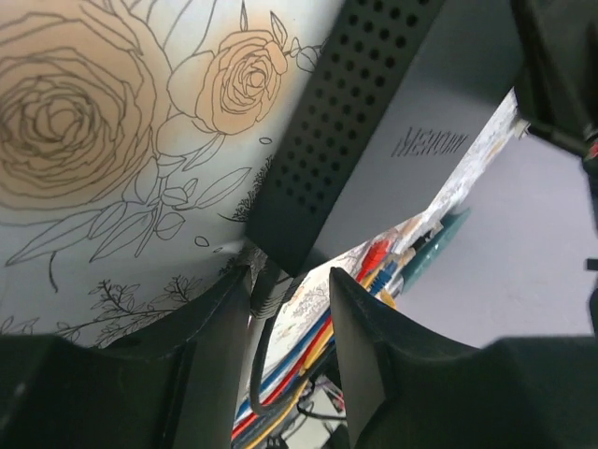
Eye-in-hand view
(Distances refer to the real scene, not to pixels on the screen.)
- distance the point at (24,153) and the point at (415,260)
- 619 millimetres
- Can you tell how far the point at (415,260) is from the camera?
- 620 millimetres
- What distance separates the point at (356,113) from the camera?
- 101 millimetres
